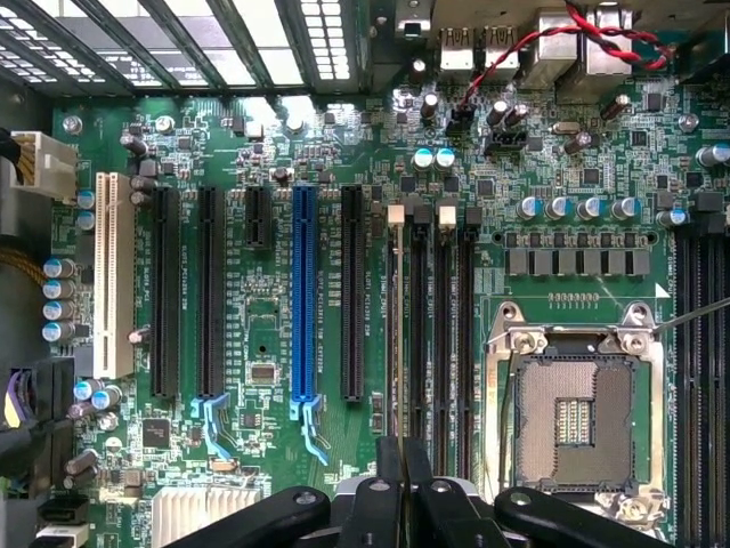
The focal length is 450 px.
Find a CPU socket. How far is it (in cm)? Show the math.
Pixel: (574, 416)
Edges: (484, 415), (665, 415)
Size in pixels = 665 - 484 = 181 px
Actual size ≈ 7.8 cm
Depth = focal length × actual size / size in pixels = 450 × 7.8 / 181 = 19.4 cm
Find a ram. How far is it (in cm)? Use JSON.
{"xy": [396, 320], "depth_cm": 19.4}
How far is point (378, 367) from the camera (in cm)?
19.5
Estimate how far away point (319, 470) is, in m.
0.20
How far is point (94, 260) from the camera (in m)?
0.20
